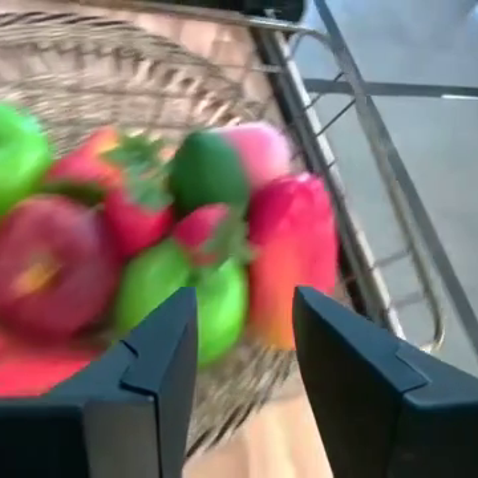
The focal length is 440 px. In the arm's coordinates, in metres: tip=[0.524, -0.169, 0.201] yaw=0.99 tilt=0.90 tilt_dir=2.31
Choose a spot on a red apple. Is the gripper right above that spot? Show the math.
Red apple: pixel (47, 267)
Going straight down, the gripper lands at: (136, 411)
Gap right in the picture ≈ -0.061 m
Gap up in the picture ≈ 0.056 m
Picture right, in the arm's axes = (cos(yaw), sin(yaw)) = (cos(0.99), sin(0.99)) = (0.549, 0.836)
Picture up, in the arm's axes = (-sin(yaw), cos(yaw)) = (-0.836, 0.549)
Move = gap right × picture right + gap up × picture up = -0.061 × (0.549, 0.836) + 0.056 × (-0.836, 0.549) = (-0.080, -0.020) m
Goal = tip + move = (0.524, -0.169) + (-0.080, -0.020) = (0.444, -0.189) m
Length of the move = √((-0.080)² + (-0.020)²) = 0.082 m
Lined up (within 0.02 m)? 0.082 ≥ 0.02, so no
